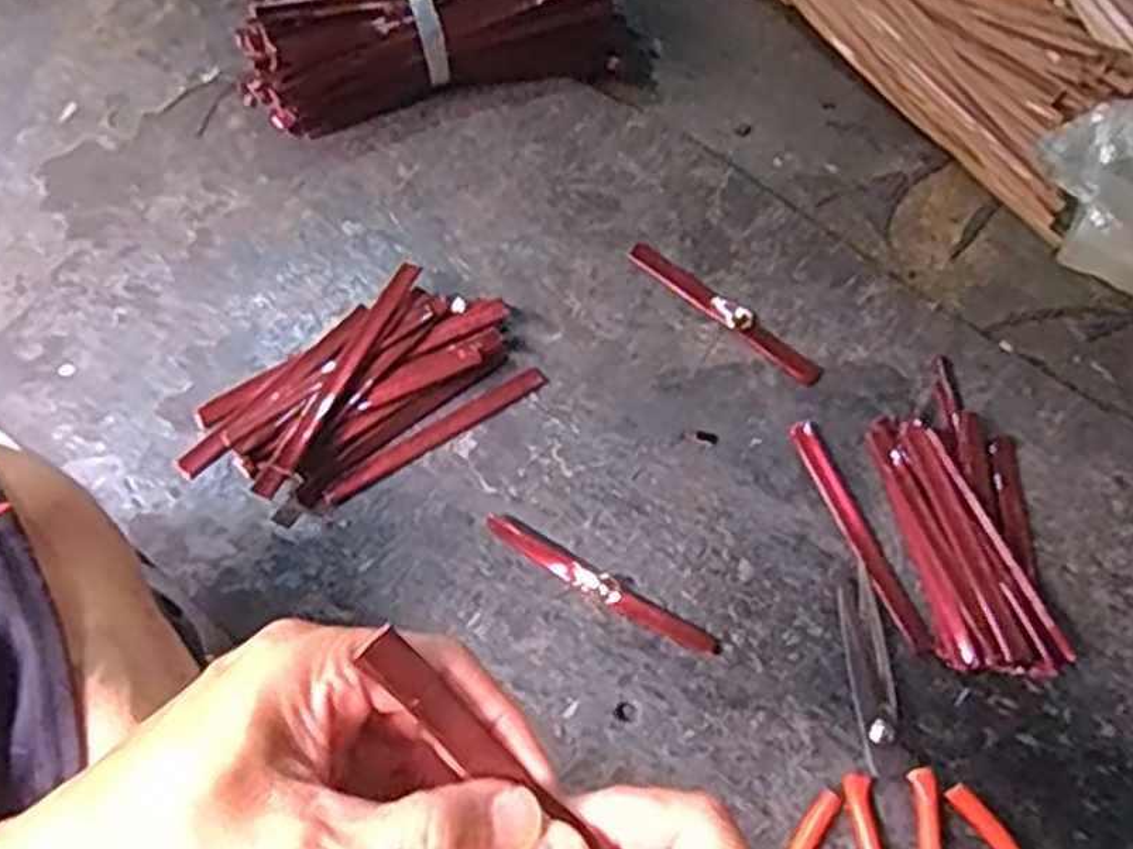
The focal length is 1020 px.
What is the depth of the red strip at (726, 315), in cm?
64.0
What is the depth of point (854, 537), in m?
0.58
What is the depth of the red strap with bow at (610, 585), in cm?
57.6
